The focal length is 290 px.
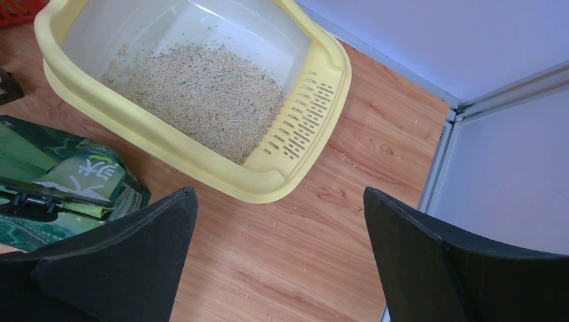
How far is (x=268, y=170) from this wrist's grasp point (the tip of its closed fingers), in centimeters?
22.2

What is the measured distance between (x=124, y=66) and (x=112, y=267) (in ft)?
1.450

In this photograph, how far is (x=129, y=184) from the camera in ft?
1.043

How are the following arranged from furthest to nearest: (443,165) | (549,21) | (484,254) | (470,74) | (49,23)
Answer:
(443,165) → (470,74) → (549,21) → (49,23) → (484,254)

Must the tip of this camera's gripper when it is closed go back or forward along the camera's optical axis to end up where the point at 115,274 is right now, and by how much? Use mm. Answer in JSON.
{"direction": "back", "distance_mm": 71}

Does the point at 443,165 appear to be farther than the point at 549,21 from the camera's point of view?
Yes

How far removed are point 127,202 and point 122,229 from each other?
0.834 feet

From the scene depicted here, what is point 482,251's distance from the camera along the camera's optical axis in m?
0.066

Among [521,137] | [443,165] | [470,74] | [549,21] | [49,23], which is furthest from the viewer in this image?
[443,165]

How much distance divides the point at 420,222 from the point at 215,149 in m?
0.382

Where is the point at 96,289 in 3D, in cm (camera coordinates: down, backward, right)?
(3.2, -7.1, -4.6)

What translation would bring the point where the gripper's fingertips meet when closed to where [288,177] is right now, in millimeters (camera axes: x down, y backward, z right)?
(5, -227, 15)

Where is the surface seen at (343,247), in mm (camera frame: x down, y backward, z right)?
(147, -484, 105)

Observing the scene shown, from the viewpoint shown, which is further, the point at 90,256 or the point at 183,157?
the point at 183,157

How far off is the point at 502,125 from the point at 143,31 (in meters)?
0.638

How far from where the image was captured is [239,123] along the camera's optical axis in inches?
18.13

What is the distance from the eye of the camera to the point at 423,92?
57.3 centimetres

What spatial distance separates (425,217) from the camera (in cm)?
10.0

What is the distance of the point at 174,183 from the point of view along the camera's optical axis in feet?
1.434

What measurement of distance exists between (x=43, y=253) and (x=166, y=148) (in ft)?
0.982

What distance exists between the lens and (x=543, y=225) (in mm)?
381

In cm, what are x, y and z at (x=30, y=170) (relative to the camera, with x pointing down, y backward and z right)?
(0.9, -24.9, -22.0)

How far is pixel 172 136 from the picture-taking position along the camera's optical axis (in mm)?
315

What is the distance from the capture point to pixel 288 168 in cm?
37.8

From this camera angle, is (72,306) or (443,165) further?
(443,165)

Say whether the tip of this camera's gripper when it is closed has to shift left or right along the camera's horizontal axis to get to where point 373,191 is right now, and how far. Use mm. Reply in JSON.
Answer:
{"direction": "right", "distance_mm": 51}

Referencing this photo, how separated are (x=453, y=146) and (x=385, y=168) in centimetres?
19.5
